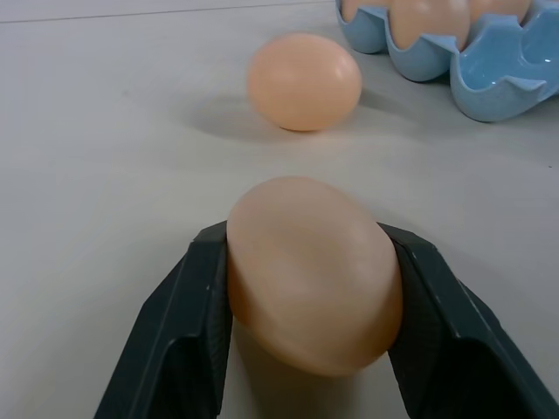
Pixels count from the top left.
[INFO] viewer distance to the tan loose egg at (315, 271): 7.1 cm.
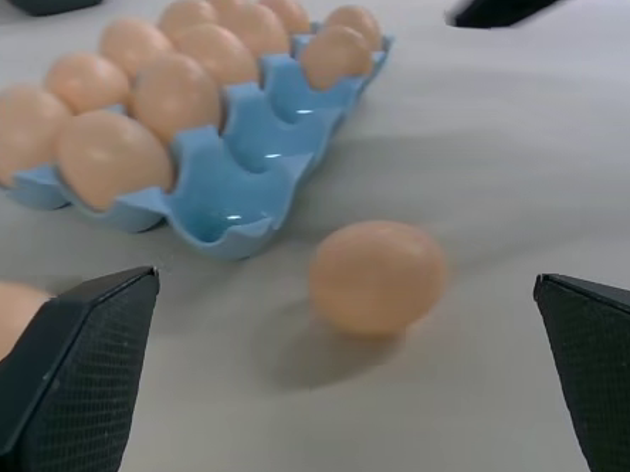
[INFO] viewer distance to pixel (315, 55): 31.9 cm.
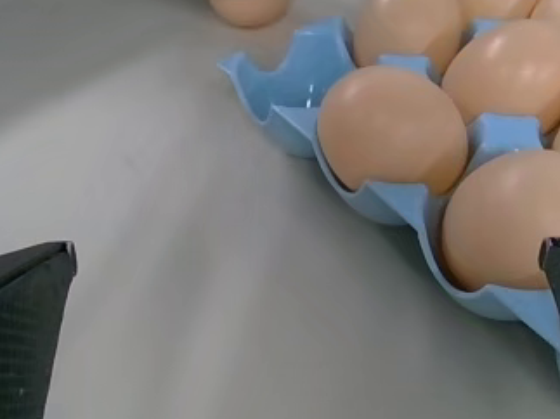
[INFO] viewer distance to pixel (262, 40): 31.4 cm.
